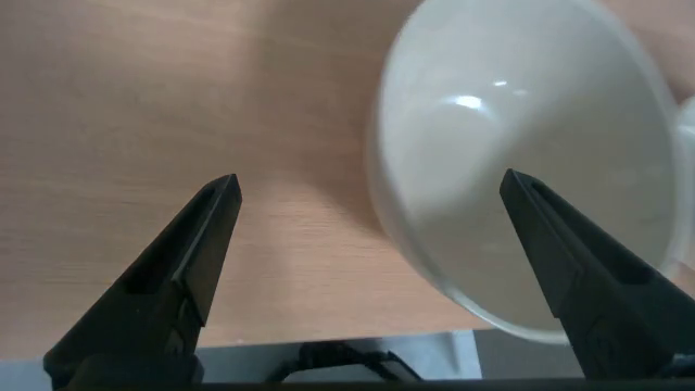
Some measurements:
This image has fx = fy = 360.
the point at (x=48, y=93) distance to camera - 0.159 m
distance from camera to the point at (x=311, y=100) - 0.193 m
the point at (x=340, y=161) z-depth - 0.192 m
